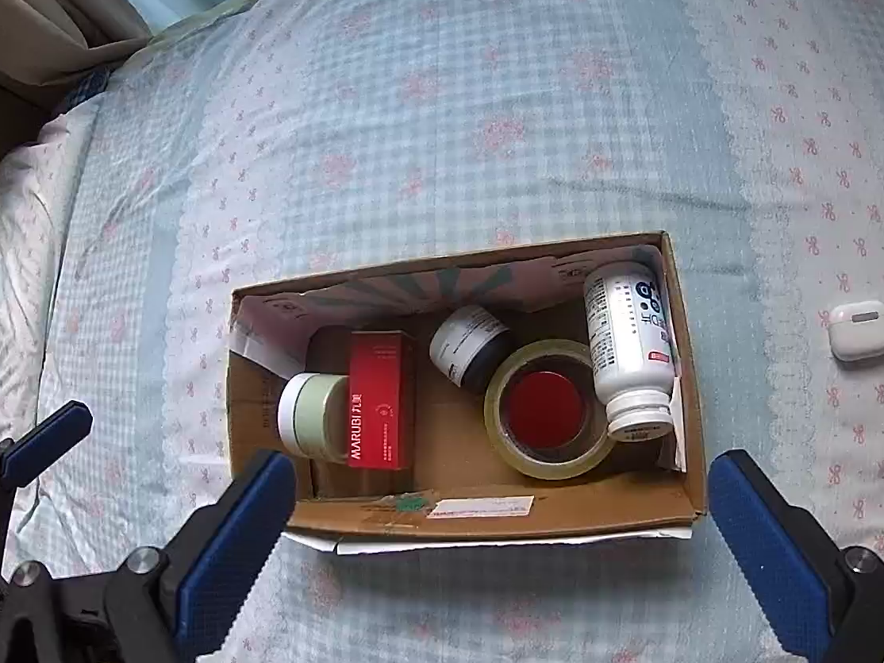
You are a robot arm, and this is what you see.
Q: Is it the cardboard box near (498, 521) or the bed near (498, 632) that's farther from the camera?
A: the bed
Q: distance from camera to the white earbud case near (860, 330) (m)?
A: 0.291 m
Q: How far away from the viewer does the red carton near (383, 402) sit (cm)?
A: 34.8 cm
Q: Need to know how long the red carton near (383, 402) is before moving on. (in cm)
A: 10.3 cm
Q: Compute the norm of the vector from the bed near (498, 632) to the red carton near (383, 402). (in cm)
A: 20.5 cm
